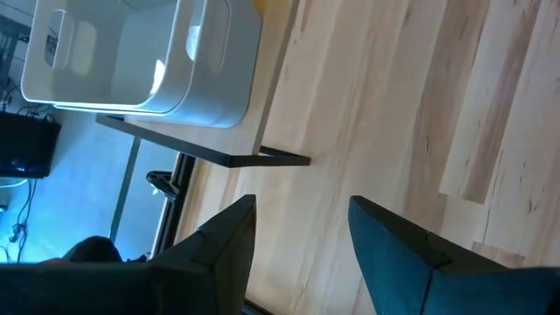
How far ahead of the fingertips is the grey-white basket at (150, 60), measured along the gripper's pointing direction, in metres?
0.245

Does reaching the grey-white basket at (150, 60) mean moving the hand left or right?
left

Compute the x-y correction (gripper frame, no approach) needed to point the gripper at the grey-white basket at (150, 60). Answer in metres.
left 0.162 / up 0.052

